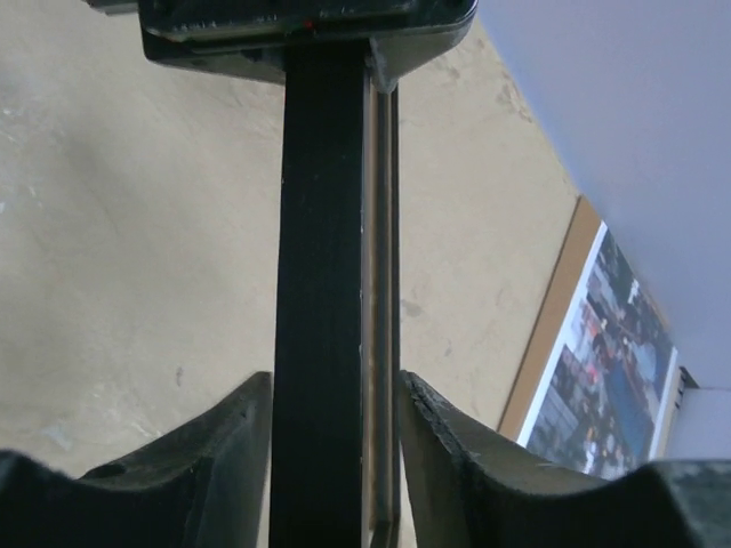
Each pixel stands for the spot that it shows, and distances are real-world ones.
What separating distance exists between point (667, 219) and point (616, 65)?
0.789 feet

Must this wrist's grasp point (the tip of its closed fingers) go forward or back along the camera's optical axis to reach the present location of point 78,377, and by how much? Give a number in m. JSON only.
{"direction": "forward", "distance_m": 0.143}

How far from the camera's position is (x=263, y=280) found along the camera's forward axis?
381 millimetres

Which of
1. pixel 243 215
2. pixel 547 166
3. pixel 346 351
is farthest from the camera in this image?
pixel 547 166

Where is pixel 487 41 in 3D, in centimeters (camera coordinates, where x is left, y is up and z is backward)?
(-15.2, 29.3, -63.5)

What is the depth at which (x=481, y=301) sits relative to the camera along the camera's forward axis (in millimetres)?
549

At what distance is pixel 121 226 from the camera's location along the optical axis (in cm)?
31.9

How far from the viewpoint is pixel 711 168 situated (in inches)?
25.16

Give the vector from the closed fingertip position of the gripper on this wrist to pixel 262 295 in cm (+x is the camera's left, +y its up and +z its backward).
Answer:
(7.1, 1.2, -23.1)

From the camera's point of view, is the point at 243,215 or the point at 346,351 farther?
the point at 243,215

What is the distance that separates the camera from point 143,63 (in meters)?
0.344

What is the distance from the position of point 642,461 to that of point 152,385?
0.330m

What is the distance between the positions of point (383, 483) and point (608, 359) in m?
0.678

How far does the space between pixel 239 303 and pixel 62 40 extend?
209mm

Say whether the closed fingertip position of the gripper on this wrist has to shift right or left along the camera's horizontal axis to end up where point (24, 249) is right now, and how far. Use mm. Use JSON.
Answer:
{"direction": "left", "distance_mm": 193}

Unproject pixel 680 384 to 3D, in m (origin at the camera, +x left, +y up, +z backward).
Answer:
(-0.566, -0.199, -0.912)

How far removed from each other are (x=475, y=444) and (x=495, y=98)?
2.019ft

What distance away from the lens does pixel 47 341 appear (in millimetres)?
282

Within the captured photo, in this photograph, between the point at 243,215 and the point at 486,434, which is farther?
the point at 243,215

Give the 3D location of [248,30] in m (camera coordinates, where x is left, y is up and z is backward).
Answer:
(0.023, 0.047, -0.095)

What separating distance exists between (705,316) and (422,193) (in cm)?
58.0

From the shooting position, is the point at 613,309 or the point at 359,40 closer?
the point at 359,40

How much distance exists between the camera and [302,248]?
113 millimetres

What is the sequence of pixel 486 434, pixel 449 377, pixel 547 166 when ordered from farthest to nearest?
pixel 547 166 → pixel 449 377 → pixel 486 434

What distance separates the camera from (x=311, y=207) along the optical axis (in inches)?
4.48

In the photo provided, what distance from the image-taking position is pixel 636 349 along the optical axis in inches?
30.05

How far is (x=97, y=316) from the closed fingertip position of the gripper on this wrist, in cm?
22.2
